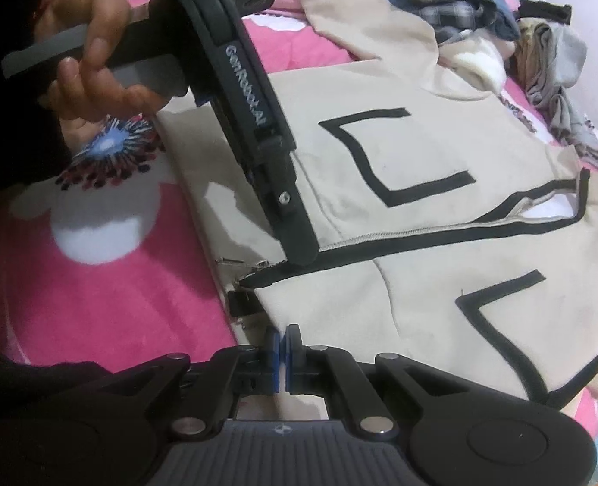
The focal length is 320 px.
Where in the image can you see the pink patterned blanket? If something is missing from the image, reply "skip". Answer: (105,305)
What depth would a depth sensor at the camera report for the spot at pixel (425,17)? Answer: 0.432 metres from the camera.
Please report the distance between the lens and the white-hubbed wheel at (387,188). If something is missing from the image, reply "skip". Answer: skip
